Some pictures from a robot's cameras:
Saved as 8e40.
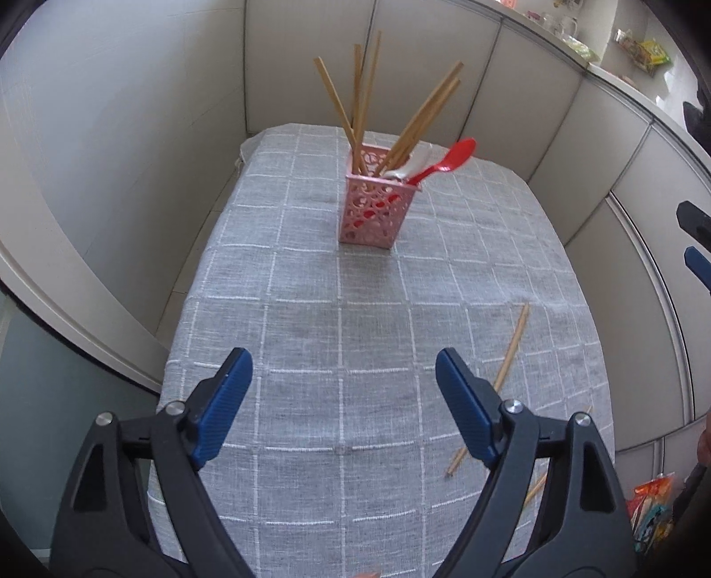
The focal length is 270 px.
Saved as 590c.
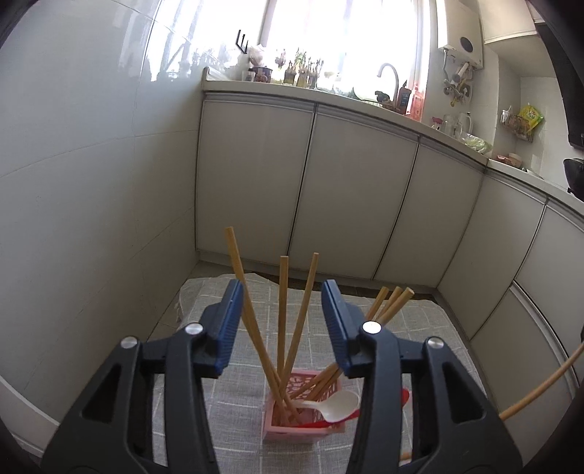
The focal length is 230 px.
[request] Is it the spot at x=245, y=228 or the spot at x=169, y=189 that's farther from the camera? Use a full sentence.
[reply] Depth comparison of the spot at x=245, y=228 and the spot at x=169, y=189: the farther is the spot at x=245, y=228.
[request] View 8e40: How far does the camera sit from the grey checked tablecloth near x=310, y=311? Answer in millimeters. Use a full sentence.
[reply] In camera coordinates, the grey checked tablecloth near x=310, y=311 has a depth of 258 millimetres.
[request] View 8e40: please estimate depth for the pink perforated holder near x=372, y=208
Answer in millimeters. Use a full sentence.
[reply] Along the camera's viewing axis, the pink perforated holder near x=372, y=208 is 275 millimetres out.
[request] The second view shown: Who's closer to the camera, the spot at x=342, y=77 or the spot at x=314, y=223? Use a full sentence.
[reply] Looking at the spot at x=342, y=77 and the spot at x=314, y=223, the camera sits closer to the spot at x=314, y=223.
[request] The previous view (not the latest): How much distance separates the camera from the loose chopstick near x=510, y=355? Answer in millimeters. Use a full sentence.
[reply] Measured from the camera, the loose chopstick near x=510, y=355 is 259 millimetres away.
